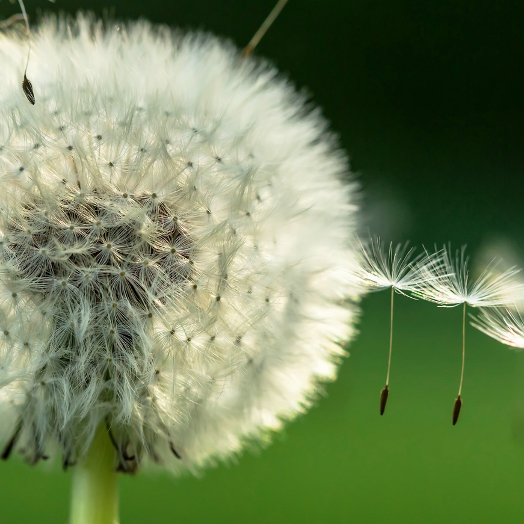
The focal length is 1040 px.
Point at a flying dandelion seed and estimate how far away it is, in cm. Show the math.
Location: (463, 292)
Opposite edges: (457, 421), (463, 245)
Span in the image = √((463 - 457)² + (421 - 245)²) = 176 px
Physical span ≈ 1.5 cm
Depth = focal length × physical span / span in the image = 1040 × 1.5 / 176 = 8.9 cm
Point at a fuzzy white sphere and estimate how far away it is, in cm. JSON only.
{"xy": [101, 243], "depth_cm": 8.6}
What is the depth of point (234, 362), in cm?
8.9
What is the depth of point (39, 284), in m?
0.086
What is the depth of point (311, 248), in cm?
9.3
